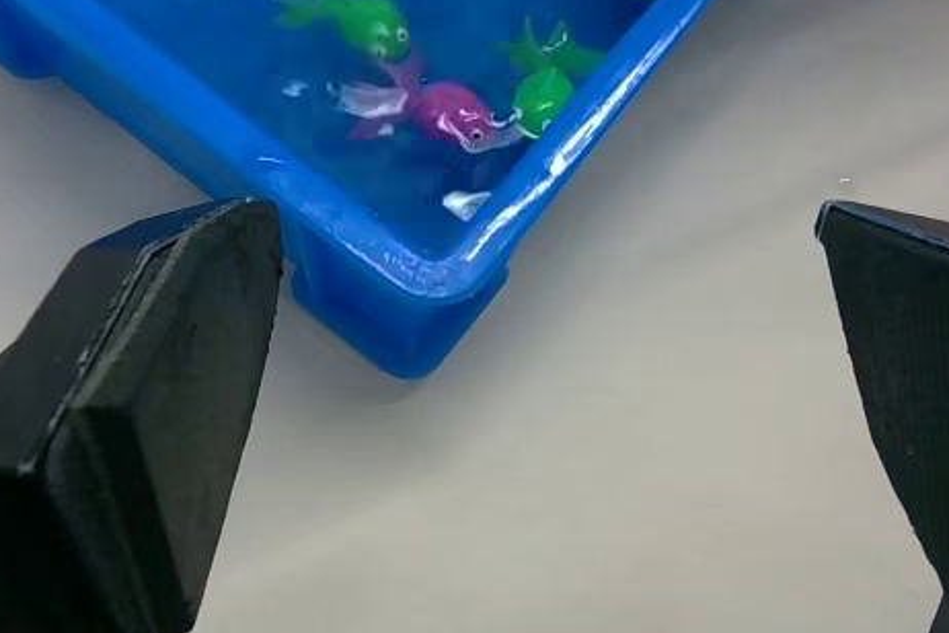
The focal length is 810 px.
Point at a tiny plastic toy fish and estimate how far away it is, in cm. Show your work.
Location: (448, 112)
Edge pixels: (341, 90), (489, 110)
Span in pixels = √((489 − 341)² + (110 − 90)²) = 149 px
Actual span ≈ 4.1 cm
Distance from the camera = focal length × actual span / span in pixels = 810 × 4.1 / 149 = 22.3 cm
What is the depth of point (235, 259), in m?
0.084
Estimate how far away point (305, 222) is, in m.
0.152
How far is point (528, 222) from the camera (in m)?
0.165
